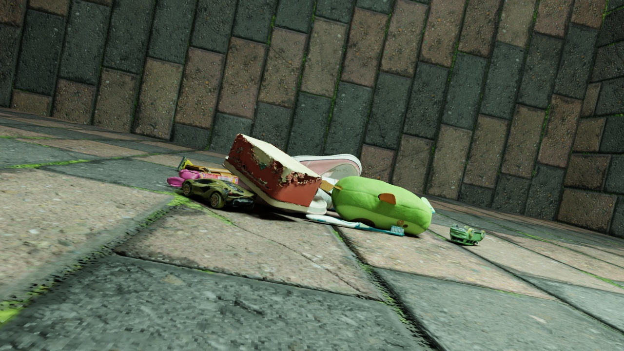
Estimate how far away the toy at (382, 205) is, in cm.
84.7
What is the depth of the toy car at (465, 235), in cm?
88.8
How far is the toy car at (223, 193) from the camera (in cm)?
73.6
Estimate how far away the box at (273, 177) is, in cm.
74.1
